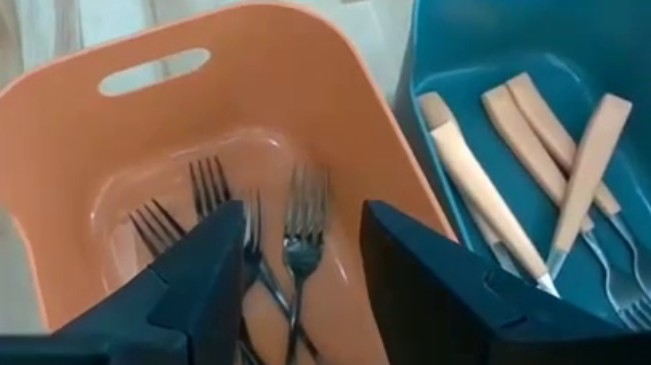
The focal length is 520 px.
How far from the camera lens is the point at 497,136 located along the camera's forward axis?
1.237 feet

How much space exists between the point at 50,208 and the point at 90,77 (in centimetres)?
7.9

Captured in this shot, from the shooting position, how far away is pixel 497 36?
36.9cm

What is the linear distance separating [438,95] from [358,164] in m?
0.11

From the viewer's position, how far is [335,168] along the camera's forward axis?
0.32 meters

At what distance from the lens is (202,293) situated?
0.219 ft

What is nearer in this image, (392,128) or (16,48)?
(392,128)

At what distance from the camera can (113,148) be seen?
305 millimetres

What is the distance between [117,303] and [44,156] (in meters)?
0.23

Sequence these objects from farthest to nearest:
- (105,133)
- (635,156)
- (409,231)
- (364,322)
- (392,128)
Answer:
(635,156)
(364,322)
(105,133)
(392,128)
(409,231)

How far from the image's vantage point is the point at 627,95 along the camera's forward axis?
1.225 feet

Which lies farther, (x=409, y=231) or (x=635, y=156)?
(x=635, y=156)

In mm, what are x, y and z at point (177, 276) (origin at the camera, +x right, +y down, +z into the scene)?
(-20, 13, 71)

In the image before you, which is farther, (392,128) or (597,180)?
(597,180)

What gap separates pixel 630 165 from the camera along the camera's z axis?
1.244ft

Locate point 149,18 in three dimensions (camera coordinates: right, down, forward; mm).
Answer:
(-131, -123, 372)

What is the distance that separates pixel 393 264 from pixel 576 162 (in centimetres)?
31.4

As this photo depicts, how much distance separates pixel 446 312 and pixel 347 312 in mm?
261

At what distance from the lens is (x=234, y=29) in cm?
26.5

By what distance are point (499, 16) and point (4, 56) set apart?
13.59 inches

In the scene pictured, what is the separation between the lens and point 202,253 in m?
0.08

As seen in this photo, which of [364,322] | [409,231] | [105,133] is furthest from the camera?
[364,322]

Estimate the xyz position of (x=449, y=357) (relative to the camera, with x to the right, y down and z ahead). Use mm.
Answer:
(16, 24, 75)
